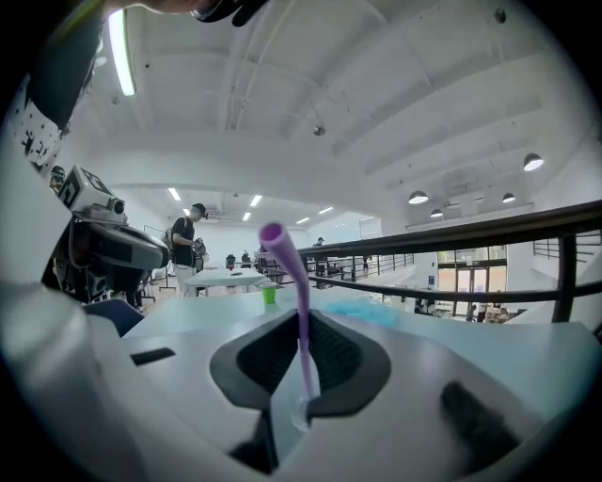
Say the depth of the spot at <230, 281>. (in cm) ~138.7 cm
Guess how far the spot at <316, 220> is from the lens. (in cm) ~554.6 cm
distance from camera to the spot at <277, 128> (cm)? ~267.2 cm
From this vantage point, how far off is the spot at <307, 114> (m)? ~2.296 m
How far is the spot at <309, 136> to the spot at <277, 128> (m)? ~0.790 m
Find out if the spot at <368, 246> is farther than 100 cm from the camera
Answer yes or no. No
